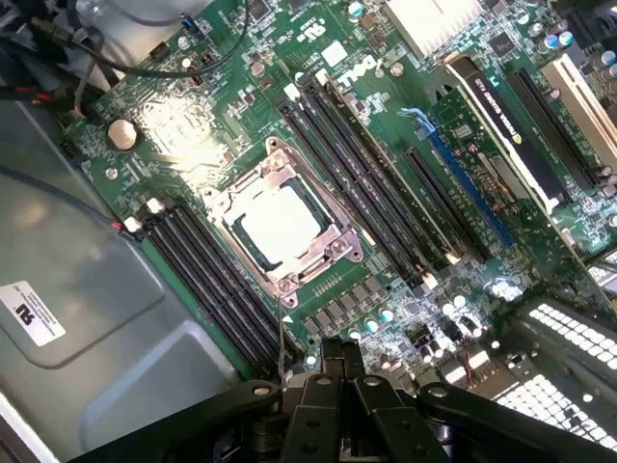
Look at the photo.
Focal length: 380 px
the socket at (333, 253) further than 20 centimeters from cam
Yes
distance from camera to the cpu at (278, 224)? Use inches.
Roughly 10.0 inches.
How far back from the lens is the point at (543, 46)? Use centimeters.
Approximately 23.3 centimeters.
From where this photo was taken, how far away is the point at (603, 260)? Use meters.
The point at (603, 260) sits about 0.245 meters away.
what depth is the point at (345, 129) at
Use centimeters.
Looks like 25.3 centimeters.
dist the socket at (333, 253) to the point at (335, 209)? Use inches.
1.2 inches or so.
